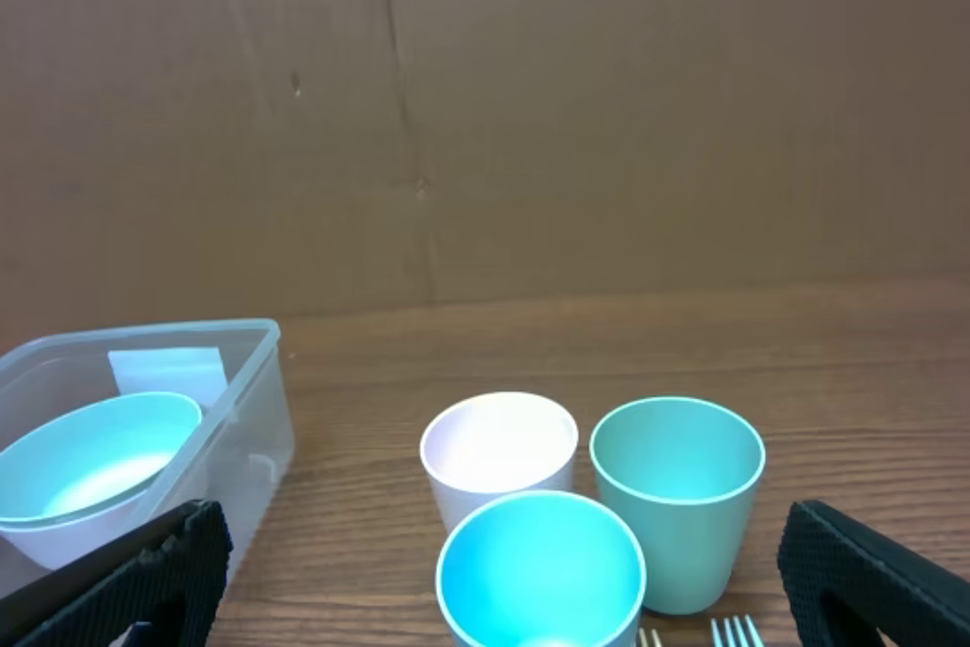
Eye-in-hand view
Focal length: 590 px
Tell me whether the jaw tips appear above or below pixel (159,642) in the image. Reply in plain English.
In the image, the jaw tips are above pixel (159,642).
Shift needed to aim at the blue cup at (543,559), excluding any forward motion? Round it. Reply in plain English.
The in-plane displacement between the gripper axis and the blue cup at (543,559) amounts to 0.02 meters right and 0.13 meters down.
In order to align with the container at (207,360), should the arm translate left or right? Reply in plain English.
To grasp the container at (207,360), the jaws have to slide left.
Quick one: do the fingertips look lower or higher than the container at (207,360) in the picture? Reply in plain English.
In the picture, the fingertips appear lower than the container at (207,360).
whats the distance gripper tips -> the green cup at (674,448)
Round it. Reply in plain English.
The green cup at (674,448) lies roughly 0.23 meters from the fingertips.
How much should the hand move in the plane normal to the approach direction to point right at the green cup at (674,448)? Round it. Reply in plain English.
Aligning the claw with the green cup at (674,448) in gripper coordinates takes 0.09 meters right and 0.12 meters down.
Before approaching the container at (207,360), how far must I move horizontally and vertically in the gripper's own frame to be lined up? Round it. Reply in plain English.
The sideways and vertical offset from the gripper's axis to the container at (207,360) is 0.20 meters left and 0.12 meters down.
